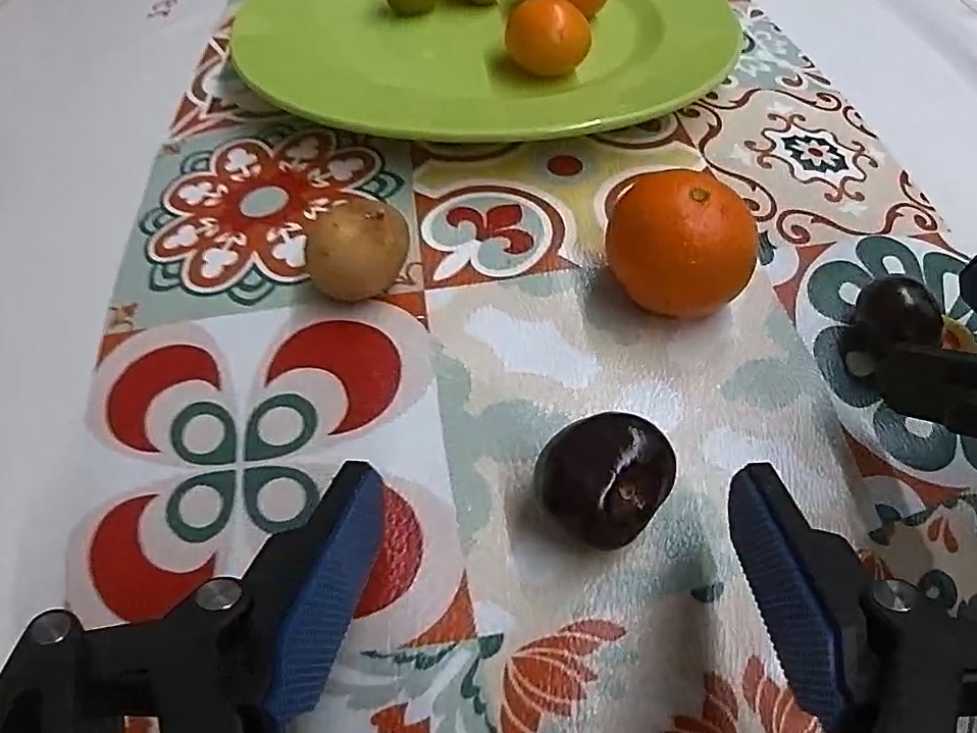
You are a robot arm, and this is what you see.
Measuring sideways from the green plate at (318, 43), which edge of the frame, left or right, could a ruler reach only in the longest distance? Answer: Right
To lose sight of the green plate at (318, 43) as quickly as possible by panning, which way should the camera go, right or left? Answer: Right
